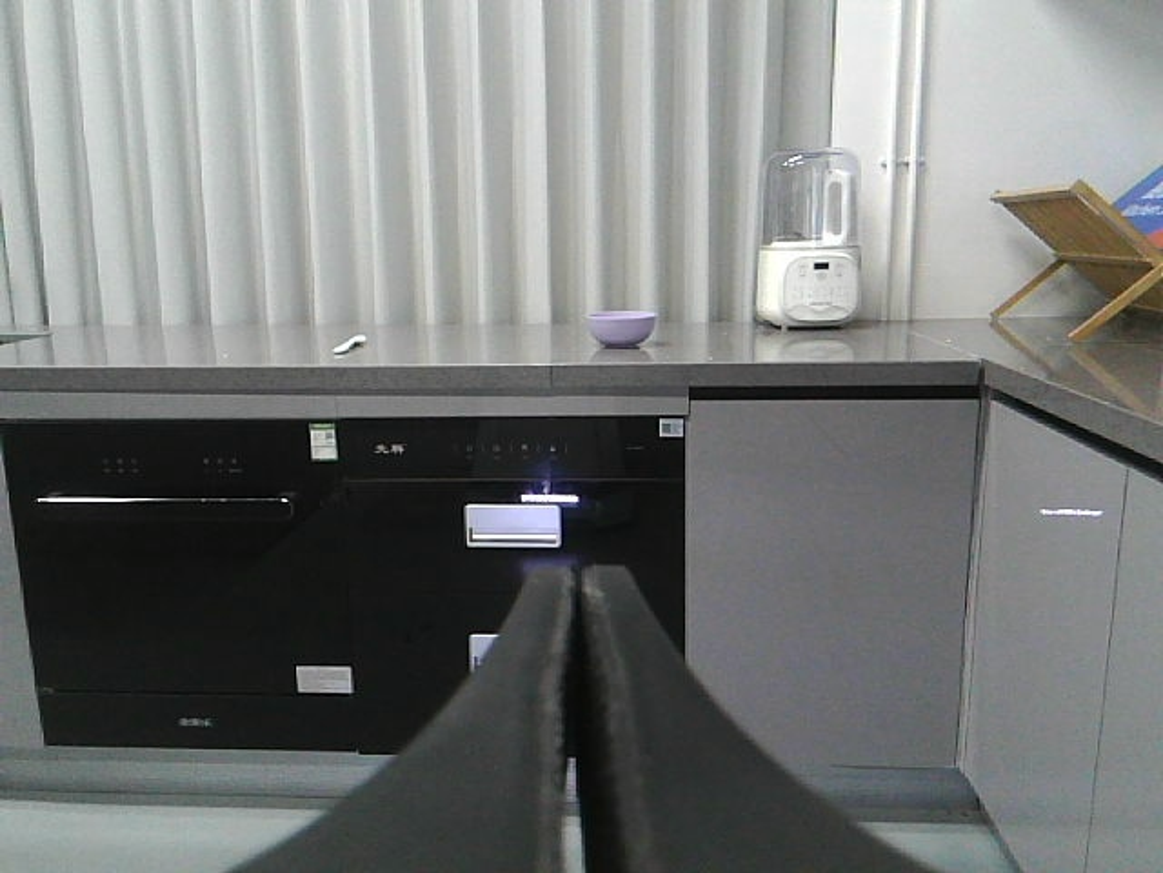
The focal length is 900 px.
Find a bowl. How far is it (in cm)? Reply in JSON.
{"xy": [620, 328], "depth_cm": 159.6}
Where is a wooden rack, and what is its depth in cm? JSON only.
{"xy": [1087, 235], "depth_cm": 166.3}
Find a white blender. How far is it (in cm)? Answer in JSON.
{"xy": [809, 253], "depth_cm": 180.4}
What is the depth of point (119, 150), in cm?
210.0
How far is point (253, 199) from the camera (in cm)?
210.7
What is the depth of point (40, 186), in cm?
207.6
